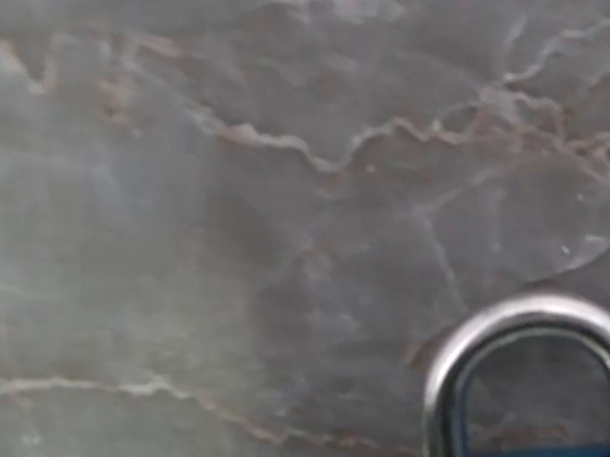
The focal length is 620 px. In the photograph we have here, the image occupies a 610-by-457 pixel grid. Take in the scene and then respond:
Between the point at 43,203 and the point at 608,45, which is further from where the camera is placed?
the point at 43,203

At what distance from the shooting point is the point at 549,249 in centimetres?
7.9

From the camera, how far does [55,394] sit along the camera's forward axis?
0.339 ft

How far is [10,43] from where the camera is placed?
8.8 centimetres

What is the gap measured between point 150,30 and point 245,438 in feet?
0.175

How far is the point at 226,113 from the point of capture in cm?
8.4

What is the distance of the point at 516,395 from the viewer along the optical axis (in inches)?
3.42

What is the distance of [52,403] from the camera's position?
0.341ft

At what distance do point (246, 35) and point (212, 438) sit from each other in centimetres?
5.4

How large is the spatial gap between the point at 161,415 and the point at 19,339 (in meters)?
0.020

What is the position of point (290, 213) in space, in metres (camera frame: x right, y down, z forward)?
(-0.001, -0.002, 0.086)

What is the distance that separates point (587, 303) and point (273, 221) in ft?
0.140

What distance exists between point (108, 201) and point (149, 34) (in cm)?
2.1

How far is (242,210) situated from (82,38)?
0.025 metres

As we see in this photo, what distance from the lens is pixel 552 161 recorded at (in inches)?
2.97

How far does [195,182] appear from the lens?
3.48 inches

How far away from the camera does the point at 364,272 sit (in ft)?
0.284

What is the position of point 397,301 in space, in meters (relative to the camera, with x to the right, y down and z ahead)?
(0.013, 0.009, 0.087)

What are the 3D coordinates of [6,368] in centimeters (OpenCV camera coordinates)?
(-3.7, 1.8, 10.3)

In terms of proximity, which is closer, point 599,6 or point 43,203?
point 599,6
